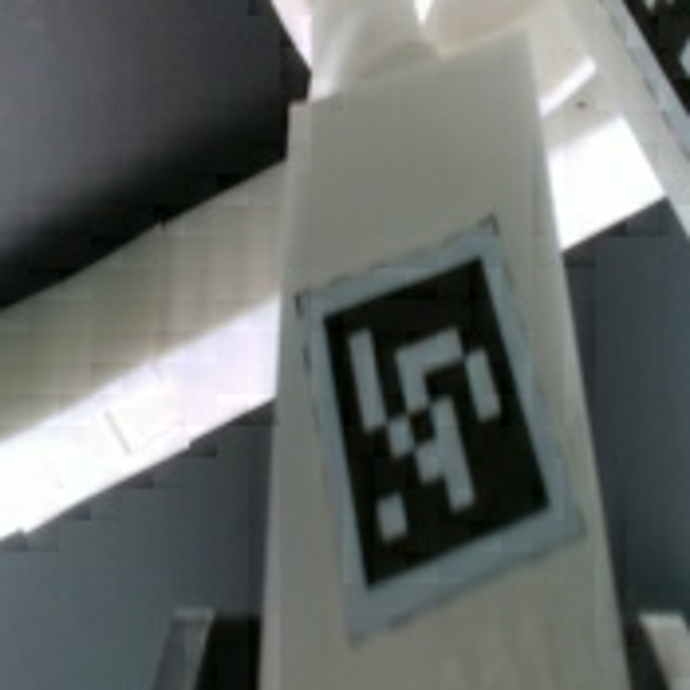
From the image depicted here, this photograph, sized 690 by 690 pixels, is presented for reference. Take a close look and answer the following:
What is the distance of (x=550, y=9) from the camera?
149 millimetres

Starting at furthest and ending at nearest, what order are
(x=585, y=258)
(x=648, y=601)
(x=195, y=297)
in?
1. (x=648, y=601)
2. (x=585, y=258)
3. (x=195, y=297)

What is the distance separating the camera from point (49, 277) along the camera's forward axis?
185 millimetres

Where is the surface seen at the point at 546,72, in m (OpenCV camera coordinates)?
(0.048, -0.037, 0.147)

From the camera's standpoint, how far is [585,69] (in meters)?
0.143

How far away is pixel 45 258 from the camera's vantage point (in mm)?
182

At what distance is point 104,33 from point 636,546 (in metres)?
0.265

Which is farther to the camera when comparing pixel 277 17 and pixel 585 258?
pixel 585 258

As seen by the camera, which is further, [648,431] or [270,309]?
[648,431]

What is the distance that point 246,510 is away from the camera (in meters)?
0.245

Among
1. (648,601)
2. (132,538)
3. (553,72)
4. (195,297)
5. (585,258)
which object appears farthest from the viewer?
(648,601)

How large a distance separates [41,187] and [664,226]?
194 mm

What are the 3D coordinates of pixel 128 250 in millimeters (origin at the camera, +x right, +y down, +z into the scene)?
(-62, -15, 181)

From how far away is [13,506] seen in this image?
177mm

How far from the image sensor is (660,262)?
0.708 ft

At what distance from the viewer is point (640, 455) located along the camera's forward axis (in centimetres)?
26.6

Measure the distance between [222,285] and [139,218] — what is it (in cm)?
3.2

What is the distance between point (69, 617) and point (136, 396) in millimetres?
121

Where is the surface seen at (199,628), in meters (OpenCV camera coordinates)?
(-0.021, 0.023, 0.091)

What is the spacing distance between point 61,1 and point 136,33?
1.7 centimetres

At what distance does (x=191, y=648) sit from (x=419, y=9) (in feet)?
0.276

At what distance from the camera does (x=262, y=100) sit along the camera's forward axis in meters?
0.169
